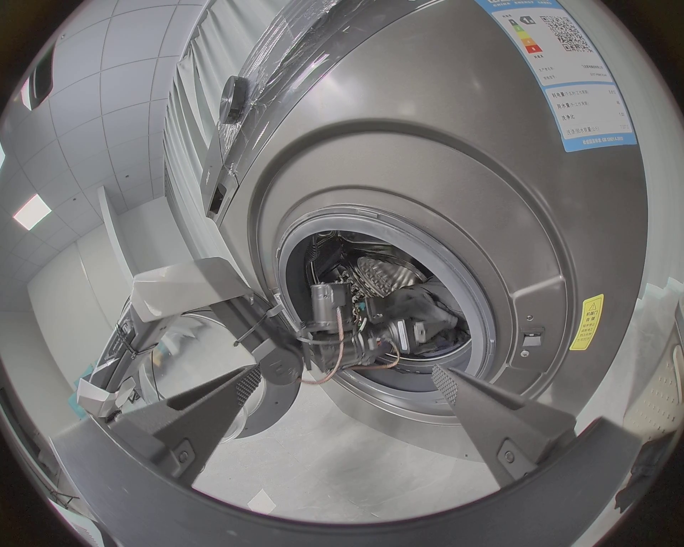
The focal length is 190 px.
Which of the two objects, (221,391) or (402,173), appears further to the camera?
(402,173)

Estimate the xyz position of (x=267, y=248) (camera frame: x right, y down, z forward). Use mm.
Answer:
(-120, -41, 286)

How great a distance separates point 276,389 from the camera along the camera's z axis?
36.3 centimetres

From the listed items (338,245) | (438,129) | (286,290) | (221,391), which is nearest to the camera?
(221,391)

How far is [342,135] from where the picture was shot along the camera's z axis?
123 mm

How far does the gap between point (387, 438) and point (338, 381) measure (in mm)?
231

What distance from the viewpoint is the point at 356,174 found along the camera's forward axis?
13.9cm

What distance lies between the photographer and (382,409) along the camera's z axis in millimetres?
328

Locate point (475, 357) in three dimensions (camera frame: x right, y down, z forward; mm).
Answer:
(127, 81, 145)

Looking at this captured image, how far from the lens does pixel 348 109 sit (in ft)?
0.338

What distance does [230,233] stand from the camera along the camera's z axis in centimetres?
32.6

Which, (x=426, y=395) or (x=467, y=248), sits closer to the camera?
(x=467, y=248)

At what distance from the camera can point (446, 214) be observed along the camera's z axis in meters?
0.114

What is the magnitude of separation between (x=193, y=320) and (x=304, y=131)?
0.356 meters

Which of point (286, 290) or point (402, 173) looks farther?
point (286, 290)

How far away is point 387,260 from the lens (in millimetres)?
514

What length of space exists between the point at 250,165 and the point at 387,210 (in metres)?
0.174

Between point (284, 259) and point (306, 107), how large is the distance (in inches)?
7.57

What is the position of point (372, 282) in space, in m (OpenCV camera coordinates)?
(0.098, 0.031, 0.593)

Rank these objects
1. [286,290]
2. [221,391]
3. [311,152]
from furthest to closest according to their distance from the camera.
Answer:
[286,290] > [311,152] > [221,391]

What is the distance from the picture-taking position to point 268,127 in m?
0.145

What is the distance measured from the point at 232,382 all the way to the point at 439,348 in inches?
12.63

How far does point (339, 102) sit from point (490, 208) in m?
0.124
